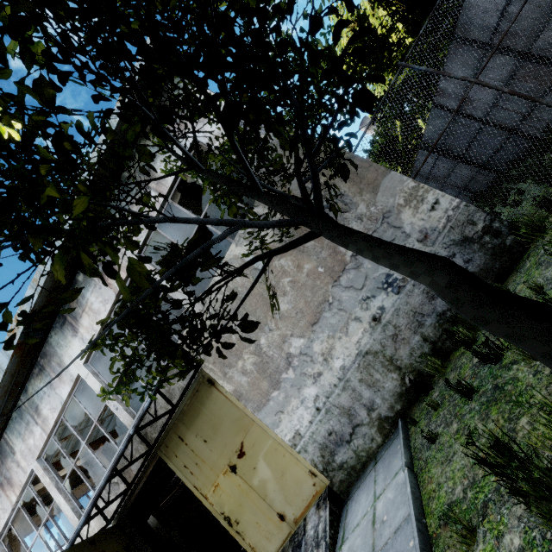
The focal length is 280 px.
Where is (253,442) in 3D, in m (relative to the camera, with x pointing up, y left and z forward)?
(-4.03, 0.55, 6.70)

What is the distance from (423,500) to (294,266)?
4529 mm

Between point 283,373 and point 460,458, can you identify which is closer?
point 460,458

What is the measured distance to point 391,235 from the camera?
19.0 ft

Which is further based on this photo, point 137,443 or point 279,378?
point 137,443

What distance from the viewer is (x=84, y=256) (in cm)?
178

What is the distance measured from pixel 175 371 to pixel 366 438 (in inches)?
199

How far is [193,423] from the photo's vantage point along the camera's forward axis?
7.30 metres

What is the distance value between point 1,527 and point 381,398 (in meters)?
14.5

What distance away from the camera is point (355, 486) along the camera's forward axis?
5793mm

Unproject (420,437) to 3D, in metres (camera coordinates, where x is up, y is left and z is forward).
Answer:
(-2.61, -2.33, 4.46)

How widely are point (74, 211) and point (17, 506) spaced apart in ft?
47.3

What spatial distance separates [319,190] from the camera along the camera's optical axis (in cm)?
315

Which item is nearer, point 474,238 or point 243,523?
point 474,238

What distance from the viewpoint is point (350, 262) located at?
19.9ft

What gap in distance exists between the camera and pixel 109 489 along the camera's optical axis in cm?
762

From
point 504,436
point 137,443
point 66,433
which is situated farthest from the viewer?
point 66,433

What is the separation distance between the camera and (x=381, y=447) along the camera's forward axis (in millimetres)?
5730

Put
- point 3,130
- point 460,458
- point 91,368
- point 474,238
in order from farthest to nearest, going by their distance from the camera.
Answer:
point 91,368 > point 474,238 > point 460,458 > point 3,130

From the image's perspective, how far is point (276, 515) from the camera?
638 cm

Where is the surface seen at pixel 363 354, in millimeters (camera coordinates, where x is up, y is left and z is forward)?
(-1674, -1877, 5918)

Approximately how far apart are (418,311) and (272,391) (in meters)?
3.73

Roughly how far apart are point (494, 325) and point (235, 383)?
588 cm
